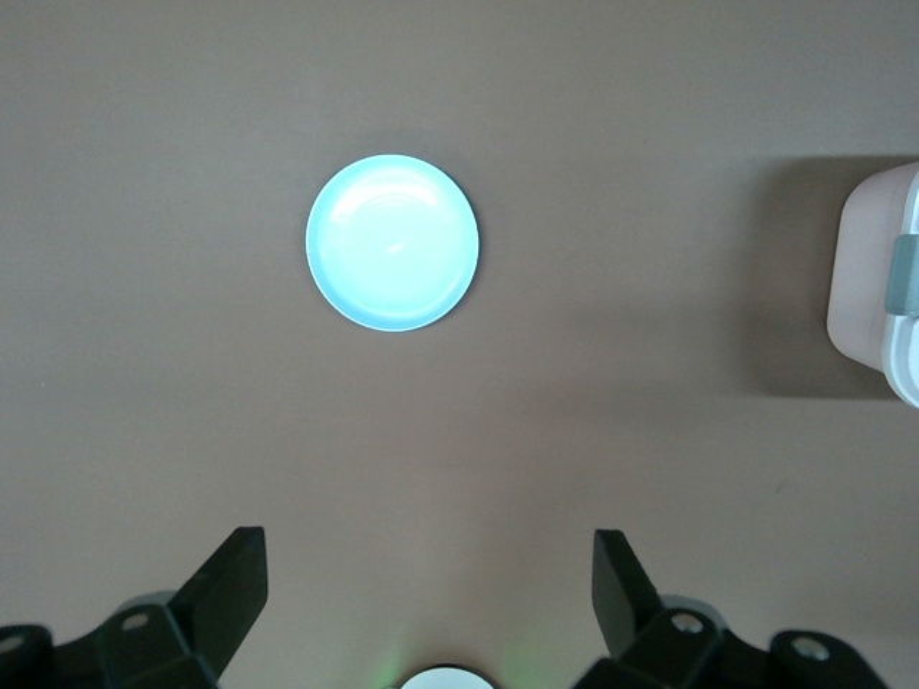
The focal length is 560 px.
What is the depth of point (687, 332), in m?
0.61
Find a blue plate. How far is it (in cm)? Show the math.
Location: (391, 228)
Edges: (392, 155), (392, 330)
Size in pixels = 330 - 155 = 175 px
Physical size ≈ 18.4 cm
Depth = focal length × physical size / size in pixels = 560 × 18.4 / 175 = 58.9 cm
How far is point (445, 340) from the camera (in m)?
0.62
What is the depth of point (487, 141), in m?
0.58
